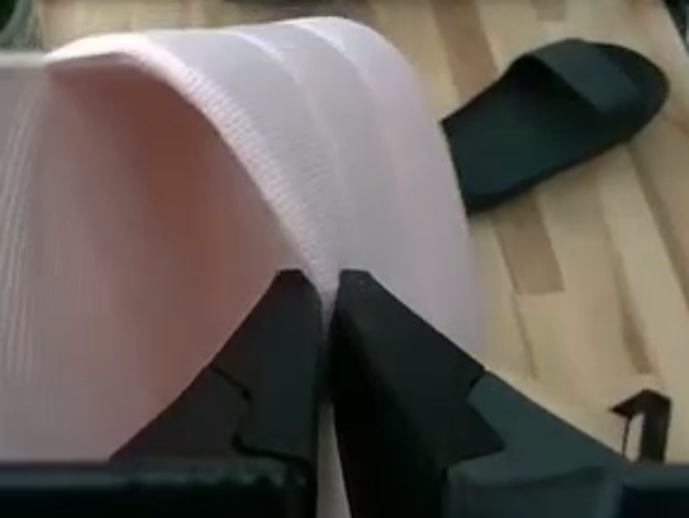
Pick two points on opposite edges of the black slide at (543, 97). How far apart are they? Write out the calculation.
True span ≈ 9.3 cm
Edges: (522, 56), (577, 164)
Apparent span = √((577 - 522)² + (164 - 56)²) = 121 px
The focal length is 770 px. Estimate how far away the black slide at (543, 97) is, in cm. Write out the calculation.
Depth = focal length · true span / apparent span = 770 · 9.3 / 121 = 59.2 cm
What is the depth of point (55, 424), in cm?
13.0
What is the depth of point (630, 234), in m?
0.59
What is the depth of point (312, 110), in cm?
12.0
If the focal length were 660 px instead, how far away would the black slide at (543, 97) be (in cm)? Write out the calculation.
Depth = focal length · true span / apparent span = 660 · 9.3 / 121 = 50.7 cm
